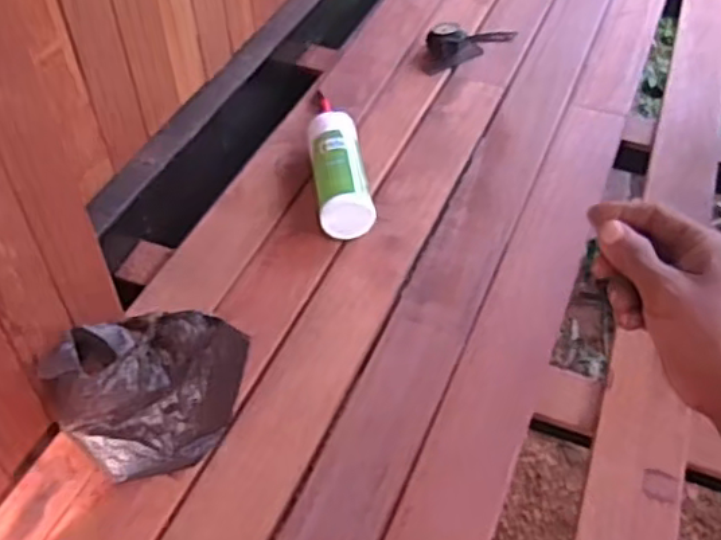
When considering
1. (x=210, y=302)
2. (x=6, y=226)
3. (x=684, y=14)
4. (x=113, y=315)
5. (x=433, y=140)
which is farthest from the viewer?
(x=684, y=14)

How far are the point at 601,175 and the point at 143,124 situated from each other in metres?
0.586

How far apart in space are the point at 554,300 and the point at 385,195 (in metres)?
0.259

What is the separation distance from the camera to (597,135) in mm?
1106

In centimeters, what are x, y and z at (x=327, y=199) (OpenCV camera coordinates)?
(-4.0, -8.6, 97.3)

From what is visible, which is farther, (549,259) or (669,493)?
(549,259)

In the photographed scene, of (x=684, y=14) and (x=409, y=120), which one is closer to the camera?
(x=409, y=120)

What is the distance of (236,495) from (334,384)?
15.0 centimetres

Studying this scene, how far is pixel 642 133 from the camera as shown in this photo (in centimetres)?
114.3

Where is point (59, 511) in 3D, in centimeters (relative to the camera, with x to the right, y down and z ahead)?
(-27.6, 22.1, 74.5)

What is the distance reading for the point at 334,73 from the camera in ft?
3.888

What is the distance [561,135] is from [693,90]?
9.00 inches

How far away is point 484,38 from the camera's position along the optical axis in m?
1.286

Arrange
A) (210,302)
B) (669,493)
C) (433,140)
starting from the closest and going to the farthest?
(669,493) < (210,302) < (433,140)

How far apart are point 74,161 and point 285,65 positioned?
54.8 centimetres

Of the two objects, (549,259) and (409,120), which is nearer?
(549,259)

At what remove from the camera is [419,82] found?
46.60 inches

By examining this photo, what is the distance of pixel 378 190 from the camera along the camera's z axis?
1028mm

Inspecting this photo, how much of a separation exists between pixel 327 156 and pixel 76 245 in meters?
0.351

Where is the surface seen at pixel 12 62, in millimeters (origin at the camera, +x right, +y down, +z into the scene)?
(-268, -160, 620)

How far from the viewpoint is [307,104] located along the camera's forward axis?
3.738 ft

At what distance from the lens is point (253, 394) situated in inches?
32.35

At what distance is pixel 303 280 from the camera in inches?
36.67
